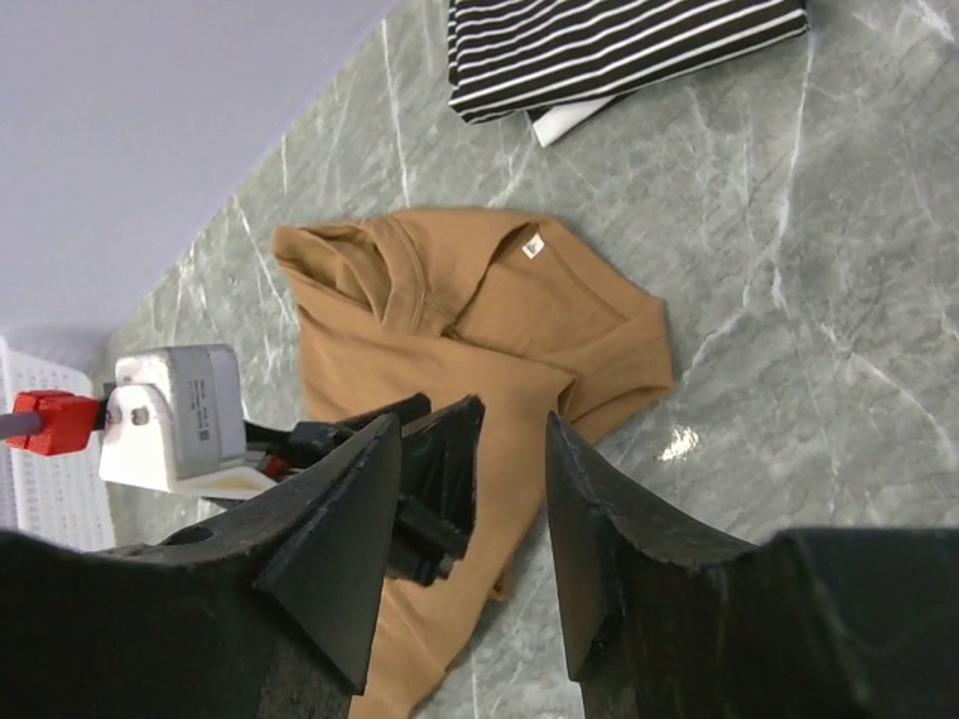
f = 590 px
TCP to the small white label seen at (534, 246) along tool axis	22.8 cm.
forward reach from the gripper tips to the striped cloth seen at (541, 56)	28.0 cm.
gap fingertips the tan cloth seen at (435, 303)	26.9 cm.
